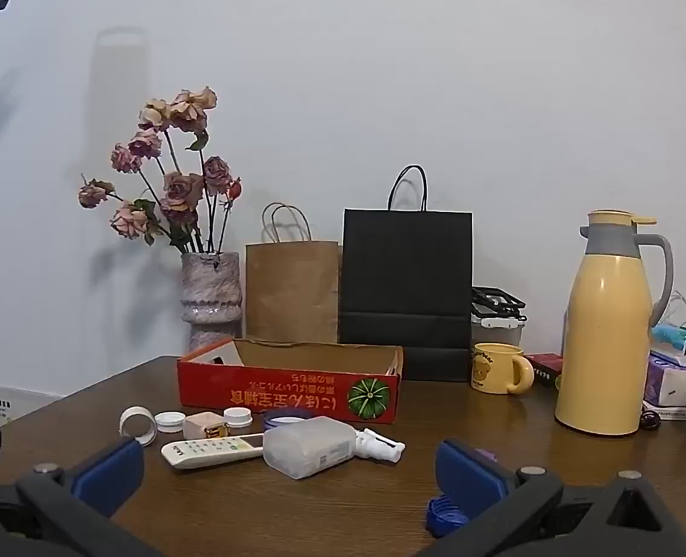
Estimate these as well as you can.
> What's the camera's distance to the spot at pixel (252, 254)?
96.2 cm
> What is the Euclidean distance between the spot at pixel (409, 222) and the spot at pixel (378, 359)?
26.6 cm
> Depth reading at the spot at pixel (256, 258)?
95.6 cm
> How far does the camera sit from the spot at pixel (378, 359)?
81.4 cm
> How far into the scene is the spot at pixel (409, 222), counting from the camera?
85.6 cm
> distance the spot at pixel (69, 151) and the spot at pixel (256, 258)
65.3 cm
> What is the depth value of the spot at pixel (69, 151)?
104.1 cm
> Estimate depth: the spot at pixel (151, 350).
103.2 cm
